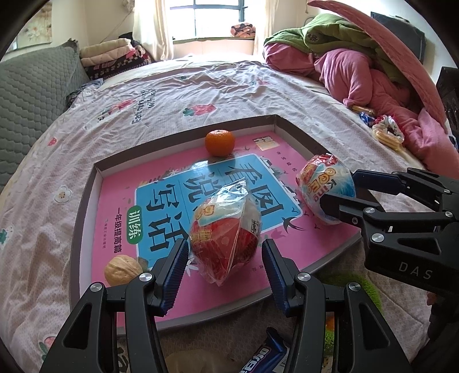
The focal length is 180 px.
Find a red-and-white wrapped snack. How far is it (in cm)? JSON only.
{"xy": [225, 229], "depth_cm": 10.1}
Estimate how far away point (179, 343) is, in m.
0.096
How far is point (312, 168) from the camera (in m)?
0.148
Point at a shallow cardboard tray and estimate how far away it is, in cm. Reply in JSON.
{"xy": [85, 207], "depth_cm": 16.3}
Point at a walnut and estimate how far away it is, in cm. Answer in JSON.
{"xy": [123, 270], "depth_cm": 11.0}
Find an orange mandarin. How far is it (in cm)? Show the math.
Location: (220, 142)
Opposite edges: (204, 143), (234, 144)
Size in the image = sqrt((234 - 204)^2 + (144 - 143)^2) = 30 px
True size ≈ 4.0 cm
Distance = focal length * true size / size in the image = 180 * 4.0 / 30 = 24.0 cm
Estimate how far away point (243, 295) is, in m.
0.123
